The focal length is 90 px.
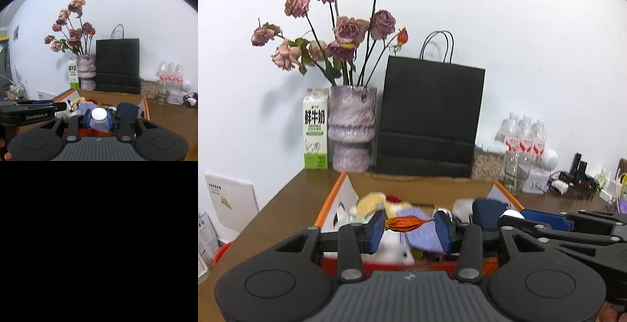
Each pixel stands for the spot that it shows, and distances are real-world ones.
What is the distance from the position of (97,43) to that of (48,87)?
2.693ft

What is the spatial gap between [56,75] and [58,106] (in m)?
0.835

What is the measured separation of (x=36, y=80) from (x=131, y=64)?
1215 millimetres

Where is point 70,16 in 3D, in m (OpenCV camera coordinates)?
(-0.248, -0.630, 0.584)

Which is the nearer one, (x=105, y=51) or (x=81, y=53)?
(x=105, y=51)

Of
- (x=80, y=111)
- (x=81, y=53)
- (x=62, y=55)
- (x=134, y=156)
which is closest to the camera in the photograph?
(x=134, y=156)

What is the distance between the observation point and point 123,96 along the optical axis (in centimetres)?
39.7

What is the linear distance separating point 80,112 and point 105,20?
23.99 inches

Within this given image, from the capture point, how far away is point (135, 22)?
44.7 cm

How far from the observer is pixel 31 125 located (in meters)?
0.293

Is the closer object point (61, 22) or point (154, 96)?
point (61, 22)

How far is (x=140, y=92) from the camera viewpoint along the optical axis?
1.624ft

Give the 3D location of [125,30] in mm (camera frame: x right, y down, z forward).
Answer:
(171, -383, 496)

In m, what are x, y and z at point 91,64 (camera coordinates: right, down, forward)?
(-0.050, -0.157, 0.563)

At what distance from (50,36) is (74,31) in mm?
250

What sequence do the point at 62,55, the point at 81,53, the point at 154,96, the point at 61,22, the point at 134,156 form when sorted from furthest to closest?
the point at 62,55 → the point at 81,53 → the point at 154,96 → the point at 61,22 → the point at 134,156

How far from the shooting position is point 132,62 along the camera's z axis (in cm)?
44.7

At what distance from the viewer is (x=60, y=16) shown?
372 millimetres

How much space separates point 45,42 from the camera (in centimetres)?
51.9

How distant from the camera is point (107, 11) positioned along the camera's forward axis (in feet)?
1.569

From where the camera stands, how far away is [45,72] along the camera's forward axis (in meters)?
0.930

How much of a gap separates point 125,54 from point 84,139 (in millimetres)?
478

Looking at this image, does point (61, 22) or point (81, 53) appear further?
point (81, 53)
